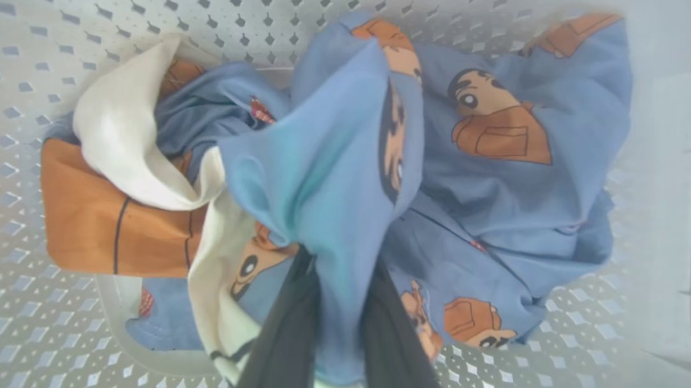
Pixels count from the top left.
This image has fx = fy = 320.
distance from the spot at pixel (63, 110) to the blue clothes @ (322, 162) (centimetres)	13.4
more distant of the blue clothes @ (322, 162) / the spot at pixel (63, 110)	spot at pixel (63, 110)
the spot at pixel (124, 197) distance to camera (centimetres)	13.2
extra camera distance the spot at pixel (181, 293) compared to the spot at pixel (245, 150) (centimetres)	9.7
est. distance the spot at pixel (513, 136) to the spot at pixel (181, 293) (centimetres)	17.5
true distance the spot at pixel (386, 29) to the spot at pixel (124, 197) (centimetres)	12.4
the spot at pixel (386, 29) depth estimate (centimetres)	11.0
farther one between the spot at pixel (367, 80) and the spot at pixel (513, 136)	spot at pixel (513, 136)
